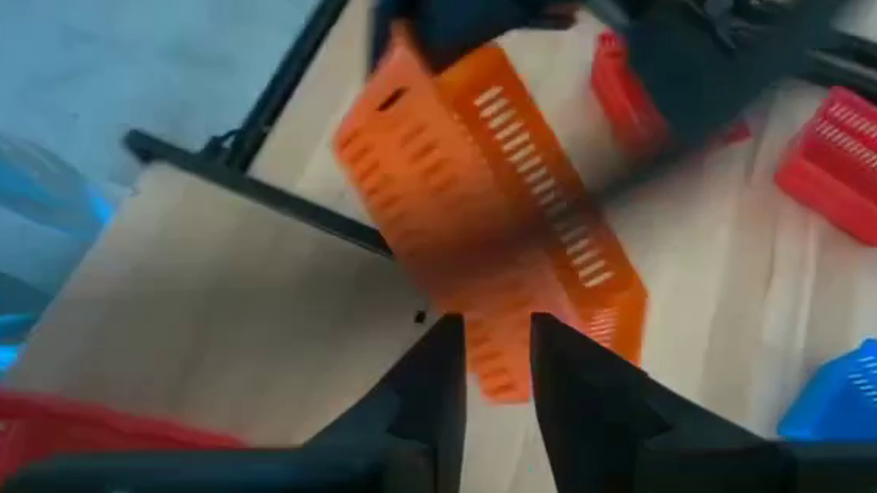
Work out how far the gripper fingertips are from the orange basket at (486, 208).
8.3 cm
